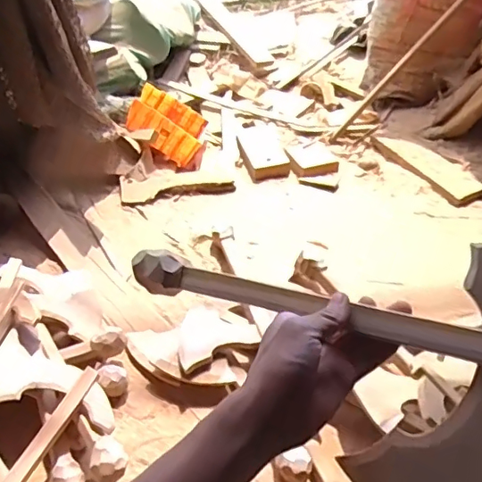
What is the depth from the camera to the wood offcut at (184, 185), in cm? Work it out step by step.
Opposite edges: (120, 191), (234, 181)
Physical size parallel to the image plane ≈ 31.2 cm
Size in the image = sqrt((234 - 120)^2 + (191 - 181)^2) = 114 px
Focal length ≈ 530 px
Depth = focal length * physical size / size in the image = 530 * 31.2 / 114 = 145.1 cm
